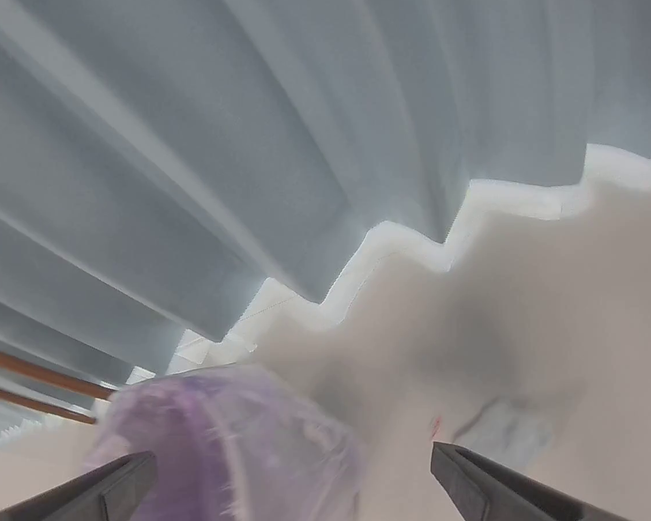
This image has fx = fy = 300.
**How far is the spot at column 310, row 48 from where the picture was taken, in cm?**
approximately 27.6 centimetres

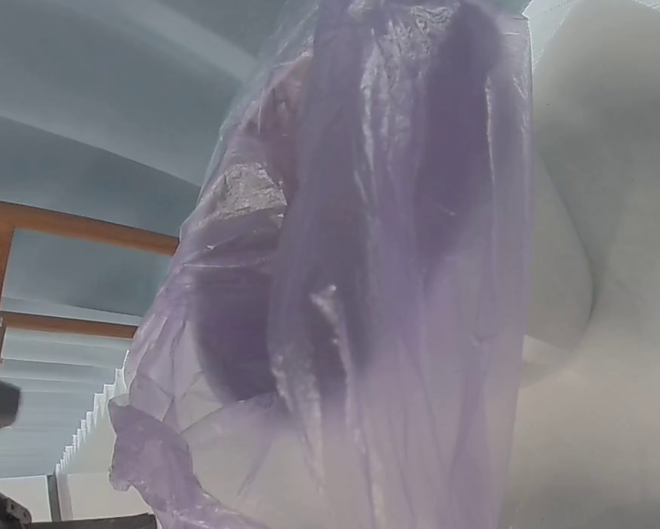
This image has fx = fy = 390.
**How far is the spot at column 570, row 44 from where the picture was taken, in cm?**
approximately 38.2 centimetres

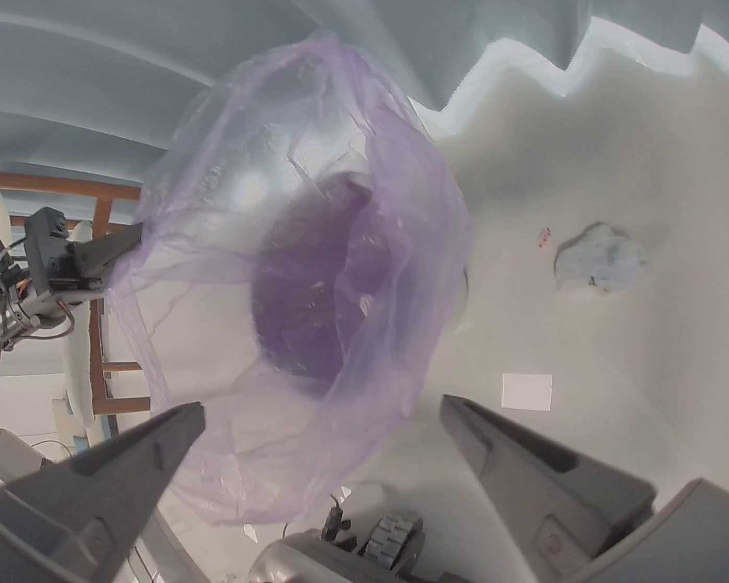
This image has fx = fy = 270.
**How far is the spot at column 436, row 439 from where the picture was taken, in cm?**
approximately 39.9 centimetres

